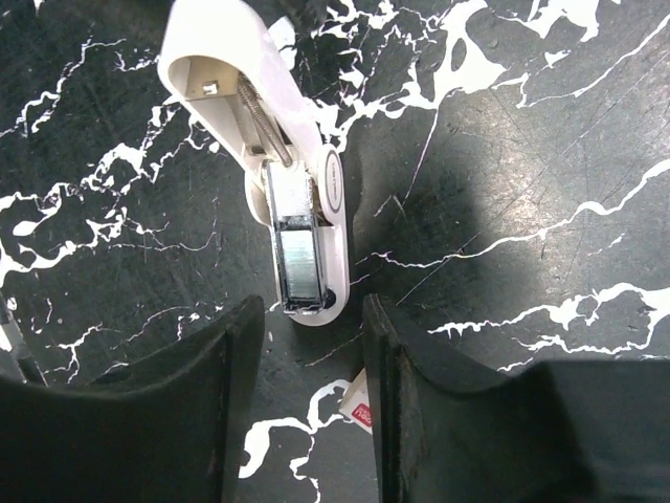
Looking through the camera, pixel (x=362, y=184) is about 5.9 inches away.
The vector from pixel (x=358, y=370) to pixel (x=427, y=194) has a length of 2.9 inches.
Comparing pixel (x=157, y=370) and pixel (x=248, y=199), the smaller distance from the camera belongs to pixel (x=157, y=370).
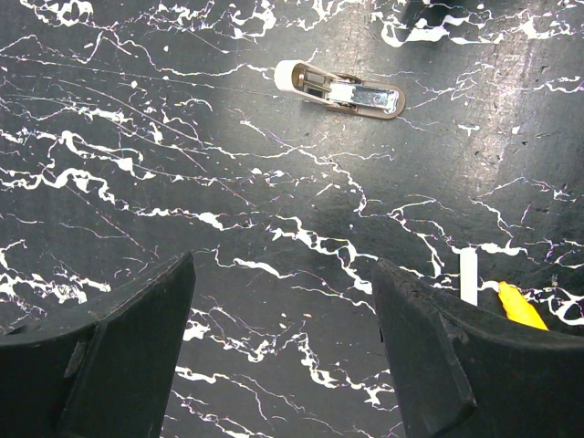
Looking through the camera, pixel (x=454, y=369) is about 3.0 inches away.
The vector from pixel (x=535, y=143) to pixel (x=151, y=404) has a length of 12.4 inches.
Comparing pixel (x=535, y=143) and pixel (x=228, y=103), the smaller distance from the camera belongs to pixel (x=535, y=143).
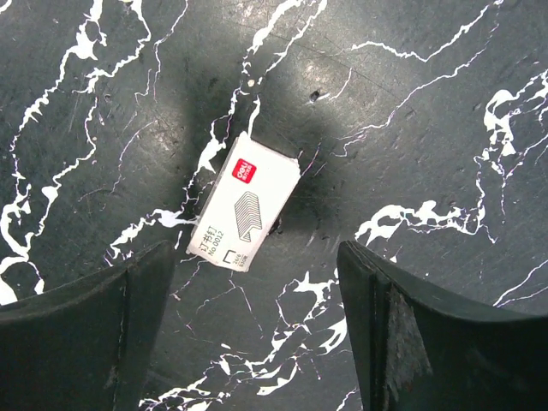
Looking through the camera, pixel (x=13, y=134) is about 5.8 inches away.
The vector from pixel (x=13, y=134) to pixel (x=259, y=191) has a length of 4.4 inches.
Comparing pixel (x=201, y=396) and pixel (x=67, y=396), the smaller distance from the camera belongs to pixel (x=67, y=396).
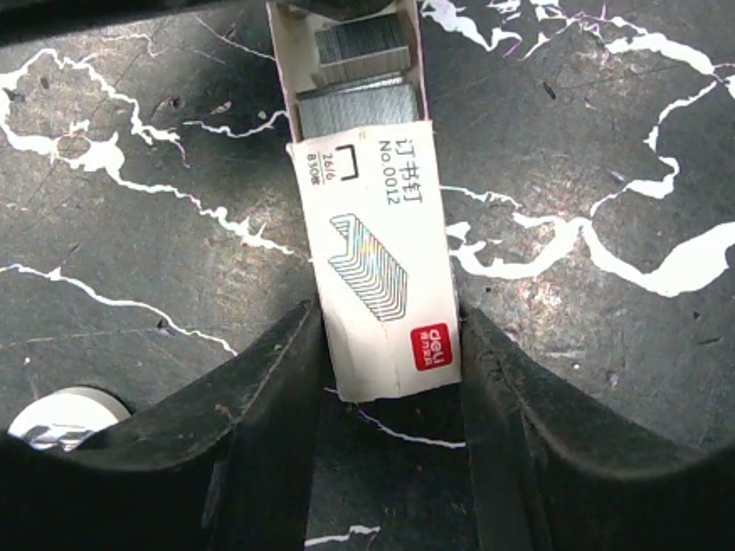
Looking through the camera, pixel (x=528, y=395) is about 3.6 inches away.
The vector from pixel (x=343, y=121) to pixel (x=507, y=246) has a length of 1.9 inches.
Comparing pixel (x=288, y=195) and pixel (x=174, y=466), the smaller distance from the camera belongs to pixel (x=174, y=466).
